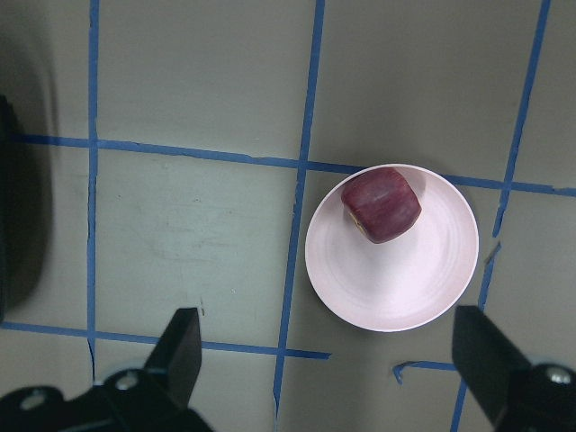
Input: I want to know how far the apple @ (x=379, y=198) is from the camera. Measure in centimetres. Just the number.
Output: 41.7
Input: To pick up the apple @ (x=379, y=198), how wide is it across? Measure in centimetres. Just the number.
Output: 6.4
